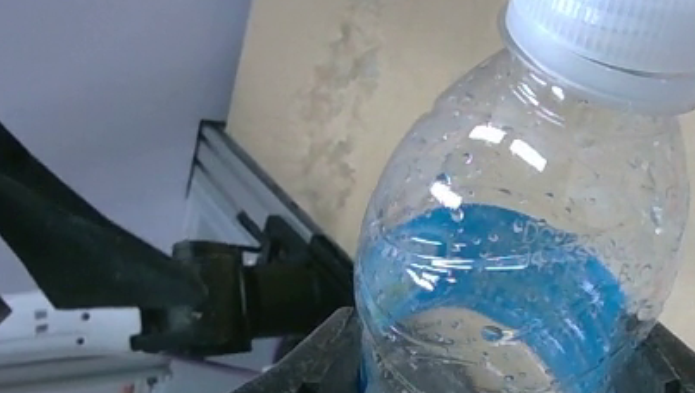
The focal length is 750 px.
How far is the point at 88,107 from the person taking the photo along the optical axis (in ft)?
2.657

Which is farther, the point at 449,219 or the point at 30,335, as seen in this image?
the point at 30,335

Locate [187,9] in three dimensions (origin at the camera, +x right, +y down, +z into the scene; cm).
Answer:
(-15.5, -18.7, 80.6)

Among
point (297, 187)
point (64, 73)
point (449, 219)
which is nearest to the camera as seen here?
point (449, 219)

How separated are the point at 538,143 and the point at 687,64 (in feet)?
0.083

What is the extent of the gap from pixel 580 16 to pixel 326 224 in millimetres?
585

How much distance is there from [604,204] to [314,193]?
58.5 cm

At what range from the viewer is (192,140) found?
2.887 feet

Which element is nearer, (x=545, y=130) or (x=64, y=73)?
(x=545, y=130)

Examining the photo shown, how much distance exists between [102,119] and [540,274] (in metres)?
0.768

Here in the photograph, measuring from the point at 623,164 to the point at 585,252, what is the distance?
14mm

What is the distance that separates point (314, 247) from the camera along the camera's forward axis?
26.40 inches

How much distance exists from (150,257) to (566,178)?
0.676ft

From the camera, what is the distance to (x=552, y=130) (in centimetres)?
10.6

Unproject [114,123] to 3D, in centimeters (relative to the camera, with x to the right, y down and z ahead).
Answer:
(-23.2, -7.4, 83.0)

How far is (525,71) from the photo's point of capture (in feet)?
0.355

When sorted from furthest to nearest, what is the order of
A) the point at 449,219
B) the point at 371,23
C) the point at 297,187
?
the point at 297,187
the point at 371,23
the point at 449,219

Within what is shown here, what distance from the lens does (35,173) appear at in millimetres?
297

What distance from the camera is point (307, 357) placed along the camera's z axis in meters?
0.115

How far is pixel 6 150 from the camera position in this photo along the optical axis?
0.297 meters

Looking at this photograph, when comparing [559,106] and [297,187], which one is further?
[297,187]

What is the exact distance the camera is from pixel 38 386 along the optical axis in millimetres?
894

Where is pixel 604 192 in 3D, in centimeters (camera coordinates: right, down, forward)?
(3.8, -0.1, 10.6)
